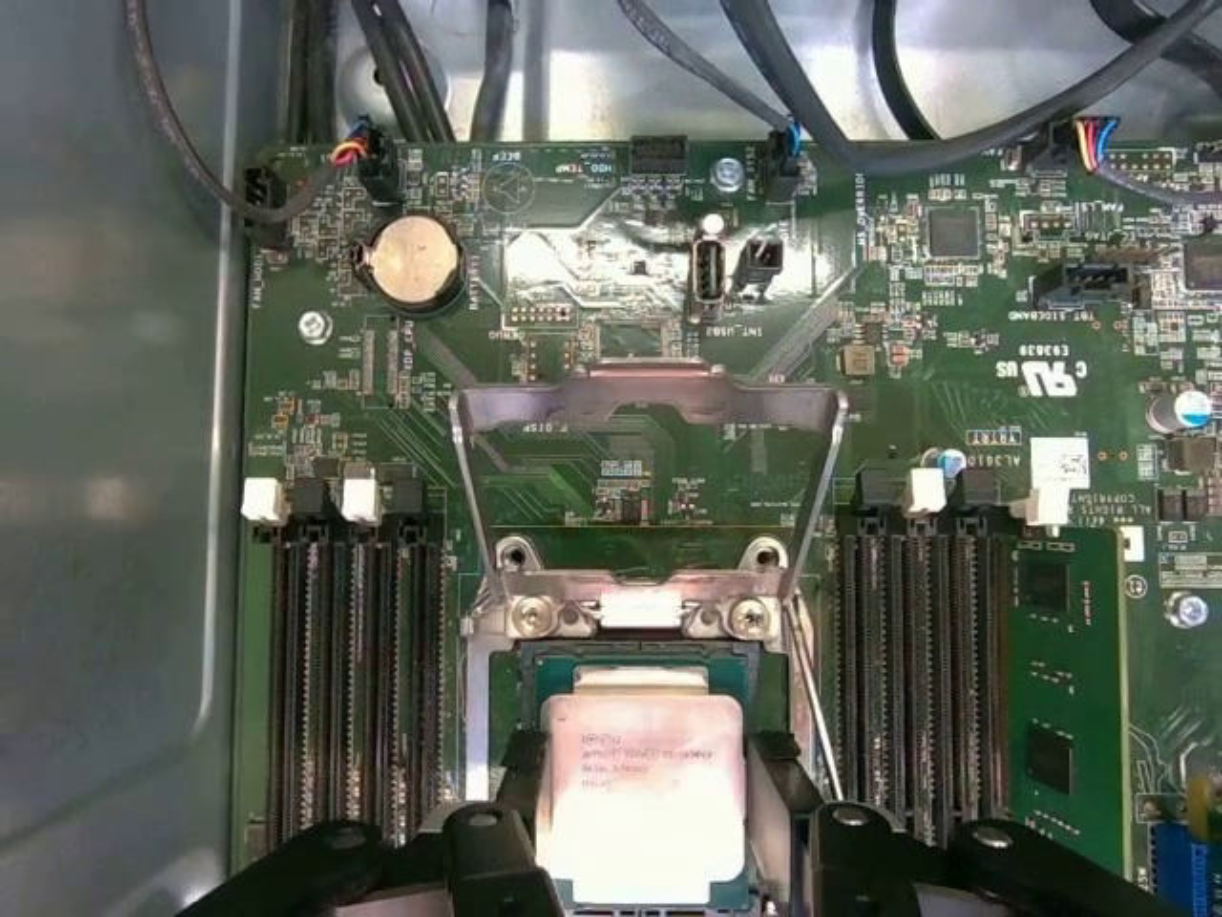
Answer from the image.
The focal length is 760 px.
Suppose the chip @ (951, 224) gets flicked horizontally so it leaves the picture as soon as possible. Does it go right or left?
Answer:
right
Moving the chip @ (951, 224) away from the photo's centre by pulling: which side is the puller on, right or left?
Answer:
right
